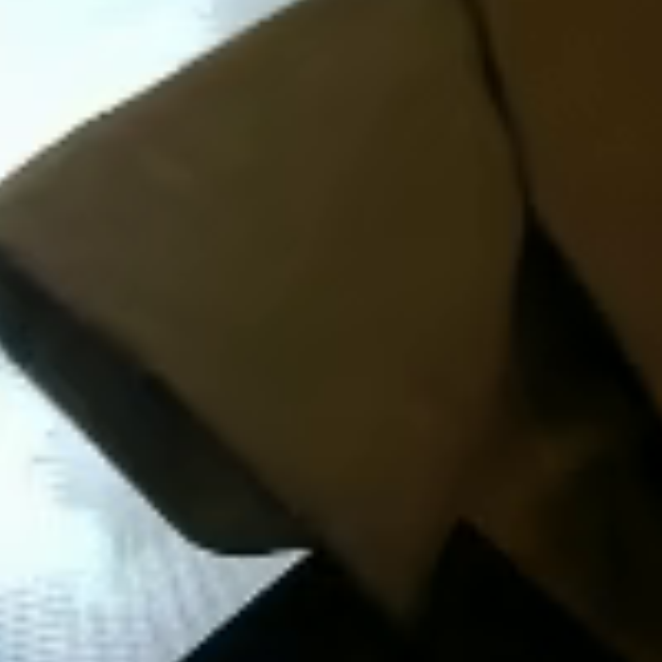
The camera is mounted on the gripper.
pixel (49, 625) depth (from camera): 9 inches.
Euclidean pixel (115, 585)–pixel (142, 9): 3 inches.
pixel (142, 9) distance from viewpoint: 9 inches.
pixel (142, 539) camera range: 9 inches.
